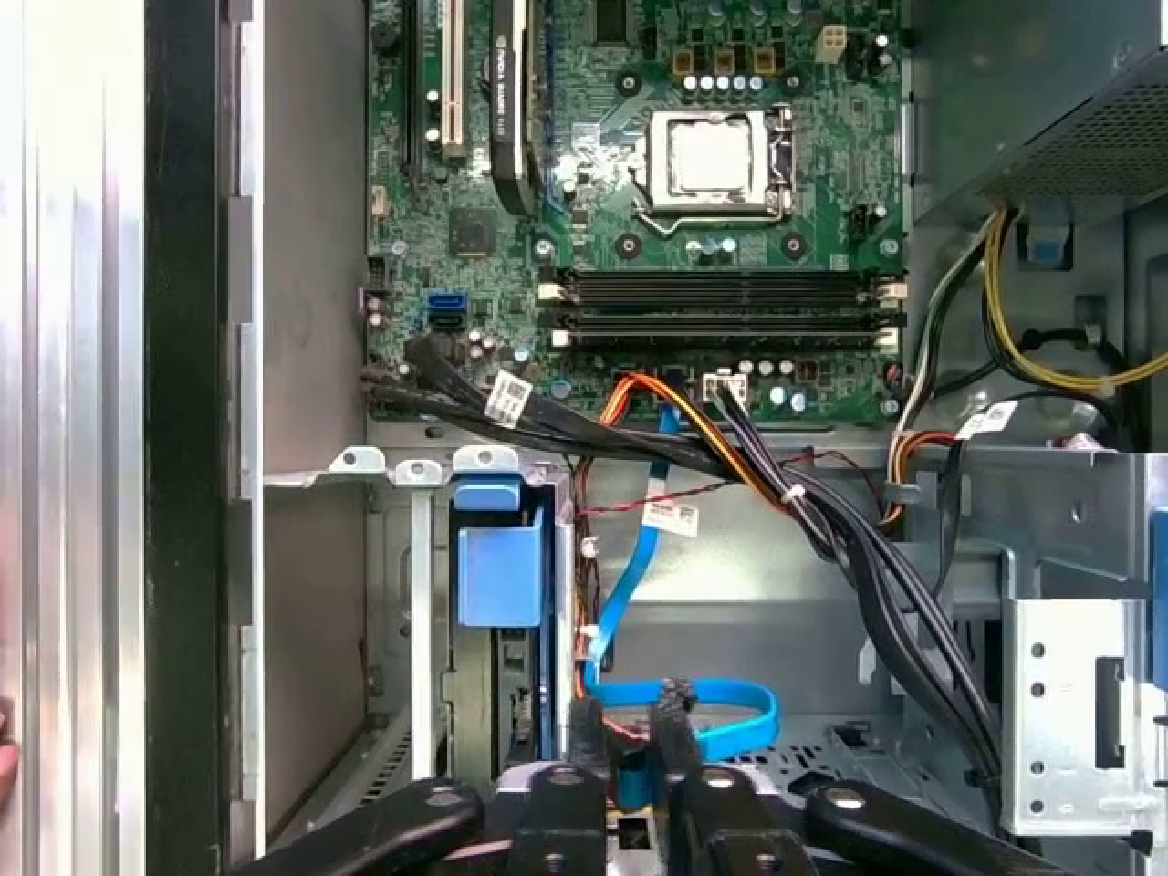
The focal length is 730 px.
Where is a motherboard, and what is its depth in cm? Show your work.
Pixel: (617, 187)
Edge pixels: (371, 212), (902, 212)
Apparent size = 902 − 371 = 531 px
Real size ≈ 24.0 cm
Distance from the camera = focal length × real size ÷ apparent size = 730 × 24.0 ÷ 531 = 33.0 cm
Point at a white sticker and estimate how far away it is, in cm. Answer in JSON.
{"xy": [508, 396], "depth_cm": 25.8}
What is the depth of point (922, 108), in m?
0.327
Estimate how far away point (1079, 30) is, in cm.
21.8
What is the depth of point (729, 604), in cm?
34.7
